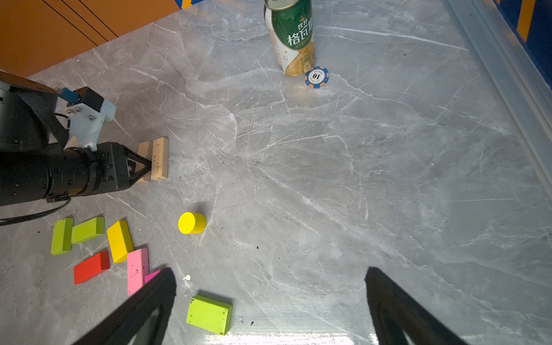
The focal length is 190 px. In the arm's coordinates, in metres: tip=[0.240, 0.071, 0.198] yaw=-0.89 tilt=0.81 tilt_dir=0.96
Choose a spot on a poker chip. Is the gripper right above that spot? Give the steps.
Poker chip: pixel (317, 77)
Where the gripper would land: (306, 248)
Offset right in the image ≈ 0.034 m
Offset up in the image ≈ 0.257 m
Image right, in the arm's axes = (cos(yaw), sin(yaw)) = (cos(-0.89), sin(-0.89)) = (0.629, -0.777)
Image up, in the arm's axes = (-sin(yaw), cos(yaw)) = (0.777, 0.629)
Move = offset right · image right + offset up · image up = 0.034 · (0.629, -0.777) + 0.257 · (0.777, 0.629) = (0.221, 0.135) m
Goal = tip + move = (0.240, 0.071) + (0.221, 0.135) = (0.461, 0.206) m
Distance to move = √(0.221² + 0.135²) = 0.259 m
Lined up (within 0.02 m)? 0.259 ≥ 0.02, so no
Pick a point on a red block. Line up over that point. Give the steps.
Red block: pixel (95, 265)
Where the gripper would land: (306, 248)
Offset right in the image ≈ -0.367 m
Offset up in the image ≈ -0.029 m
Image right, in the arm's axes = (cos(yaw), sin(yaw)) = (cos(-0.89), sin(-0.89)) = (0.629, -0.777)
Image up, in the arm's axes = (-sin(yaw), cos(yaw)) = (0.777, 0.629)
Move = offset right · image right + offset up · image up = -0.367 · (0.629, -0.777) + (-0.029) · (0.777, 0.629) = (-0.253, 0.267) m
Goal = tip + move = (0.240, 0.071) + (-0.253, 0.267) = (-0.013, 0.338) m
Distance to move = √((-0.253)² + 0.267²) = 0.368 m
Lined up before the move (within 0.02 m)? 0.368 ≥ 0.02, so no
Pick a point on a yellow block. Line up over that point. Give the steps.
Yellow block: pixel (121, 246)
Where the gripper would land: (306, 248)
Offset right in the image ≈ -0.314 m
Offset up in the image ≈ 0.002 m
Image right, in the arm's axes = (cos(yaw), sin(yaw)) = (cos(-0.89), sin(-0.89)) = (0.629, -0.777)
Image up, in the arm's axes = (-sin(yaw), cos(yaw)) = (0.777, 0.629)
Move = offset right · image right + offset up · image up = -0.314 · (0.629, -0.777) + 0.002 · (0.777, 0.629) = (-0.196, 0.245) m
Goal = tip + move = (0.240, 0.071) + (-0.196, 0.245) = (0.044, 0.316) m
Distance to move = √((-0.196)² + 0.245²) = 0.314 m
Lined up before the move (within 0.02 m)? 0.314 ≥ 0.02, so no
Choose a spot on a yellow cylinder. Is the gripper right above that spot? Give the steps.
Yellow cylinder: pixel (192, 222)
Where the gripper would land: (306, 248)
Offset right in the image ≈ -0.164 m
Offset up in the image ≈ 0.035 m
Image right, in the arm's axes = (cos(yaw), sin(yaw)) = (cos(-0.89), sin(-0.89)) = (0.629, -0.777)
Image up, in the arm's axes = (-sin(yaw), cos(yaw)) = (0.777, 0.629)
Move = offset right · image right + offset up · image up = -0.164 · (0.629, -0.777) + 0.035 · (0.777, 0.629) = (-0.076, 0.149) m
Goal = tip + move = (0.240, 0.071) + (-0.076, 0.149) = (0.164, 0.220) m
Distance to move = √((-0.076)² + 0.149²) = 0.167 m
Lined up (within 0.02 m)? 0.167 ≥ 0.02, so no
